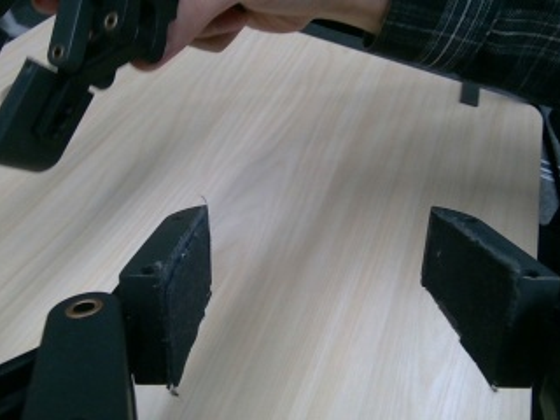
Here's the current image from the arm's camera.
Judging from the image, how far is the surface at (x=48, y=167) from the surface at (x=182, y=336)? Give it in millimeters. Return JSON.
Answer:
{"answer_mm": 104}
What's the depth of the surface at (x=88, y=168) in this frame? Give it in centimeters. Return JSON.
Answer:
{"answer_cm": 35}
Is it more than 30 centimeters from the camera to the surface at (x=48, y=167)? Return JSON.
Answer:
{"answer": false}
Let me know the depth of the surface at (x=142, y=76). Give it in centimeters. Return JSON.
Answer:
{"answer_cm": 43}
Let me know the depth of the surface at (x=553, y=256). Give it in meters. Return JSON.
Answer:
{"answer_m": 0.40}
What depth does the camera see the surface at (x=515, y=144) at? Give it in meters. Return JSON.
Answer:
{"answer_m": 0.40}
